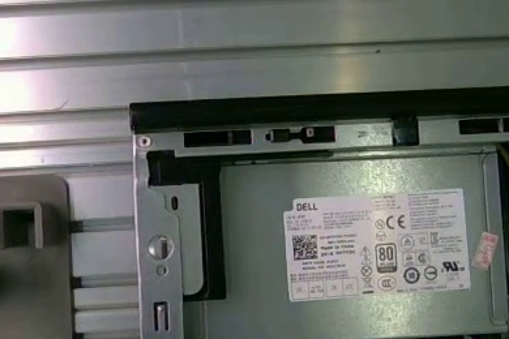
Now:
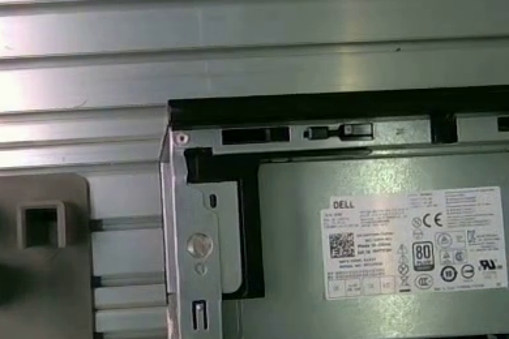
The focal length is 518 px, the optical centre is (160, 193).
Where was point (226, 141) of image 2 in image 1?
[188, 144]
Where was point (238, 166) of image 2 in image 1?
[199, 168]
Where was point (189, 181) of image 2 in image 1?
[151, 184]
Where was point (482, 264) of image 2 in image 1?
[445, 265]
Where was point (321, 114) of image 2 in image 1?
[283, 116]
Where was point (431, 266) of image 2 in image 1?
[394, 268]
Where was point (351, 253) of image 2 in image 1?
[314, 255]
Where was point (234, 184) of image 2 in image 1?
[195, 186]
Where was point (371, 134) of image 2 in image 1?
[333, 137]
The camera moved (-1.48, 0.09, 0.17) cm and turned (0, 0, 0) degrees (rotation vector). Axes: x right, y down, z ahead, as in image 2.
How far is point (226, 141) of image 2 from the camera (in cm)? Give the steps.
Match in image 1: (188, 144)
Lens distortion: small
Corrected for the turn = (188, 144) rotated by (0, 0, 0) degrees = (188, 144)
Disparity in x = 188 − 226 = -38 px
Pixels from centre = 188 − 160 = 28 px
Depth = (focal length × move right − pixels from centre × move ahead) / disparity = (518 × (-1.48) − 28 × 0.17) / (-38) = (-766.64 − 4.76) / (-38) = -771.4 / (-38) = 20.3 cm
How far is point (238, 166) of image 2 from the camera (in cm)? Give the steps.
Match in image 1: (199, 168)
Lens distortion: small
Corrected for the turn = (199, 168) rotated by (0, 0, 0) degrees = (199, 168)
Disparity in x = 199 − 238 = -39 px
Pixels from centre = 199 − 160 = 39 px
Depth = (focal length × move right − pixels from centre × move ahead) / disparity = (518 × (-1.48) − 39 × 0.17) / (-39) = (-766.64 − 6.63) / (-39) = -773.27 / (-39) = 19.8 cm
